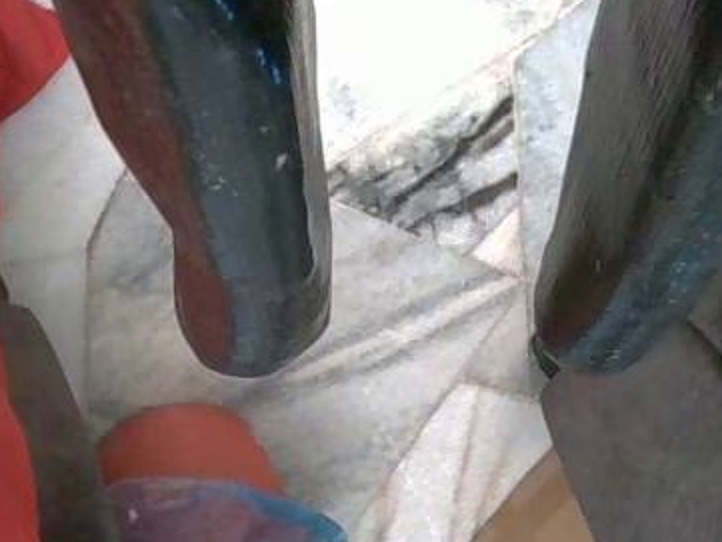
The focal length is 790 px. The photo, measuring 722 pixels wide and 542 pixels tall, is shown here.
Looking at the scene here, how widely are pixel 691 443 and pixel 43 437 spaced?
514 millimetres

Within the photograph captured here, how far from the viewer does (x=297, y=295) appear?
8.1cm

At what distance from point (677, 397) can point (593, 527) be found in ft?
0.474

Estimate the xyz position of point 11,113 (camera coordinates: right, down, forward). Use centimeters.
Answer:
(-26.2, -11.7, 60.7)

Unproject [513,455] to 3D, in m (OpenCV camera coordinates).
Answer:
(0.198, 0.240, 1.011)

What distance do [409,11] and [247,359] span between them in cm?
62.9

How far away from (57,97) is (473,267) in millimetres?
429

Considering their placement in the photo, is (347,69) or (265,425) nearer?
(347,69)

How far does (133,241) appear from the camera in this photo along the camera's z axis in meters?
0.713

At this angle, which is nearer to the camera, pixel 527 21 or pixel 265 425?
pixel 527 21

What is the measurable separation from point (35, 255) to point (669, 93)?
2.301ft

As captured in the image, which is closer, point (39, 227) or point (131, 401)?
point (39, 227)

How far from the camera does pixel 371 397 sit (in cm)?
88.5

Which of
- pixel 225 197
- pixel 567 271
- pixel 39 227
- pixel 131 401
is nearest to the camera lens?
pixel 225 197

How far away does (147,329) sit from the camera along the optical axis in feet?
2.501

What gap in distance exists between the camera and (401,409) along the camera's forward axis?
0.908 m

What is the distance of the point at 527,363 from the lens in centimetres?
93.1

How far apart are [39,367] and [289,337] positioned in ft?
1.684

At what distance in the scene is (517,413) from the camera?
0.969 meters

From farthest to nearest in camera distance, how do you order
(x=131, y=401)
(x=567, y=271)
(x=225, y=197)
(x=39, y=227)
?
(x=131, y=401)
(x=39, y=227)
(x=567, y=271)
(x=225, y=197)

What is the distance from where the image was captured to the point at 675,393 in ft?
2.273

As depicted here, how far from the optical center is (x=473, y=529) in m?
1.068

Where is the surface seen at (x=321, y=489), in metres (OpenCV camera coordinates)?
(-0.048, 0.264, 0.937)
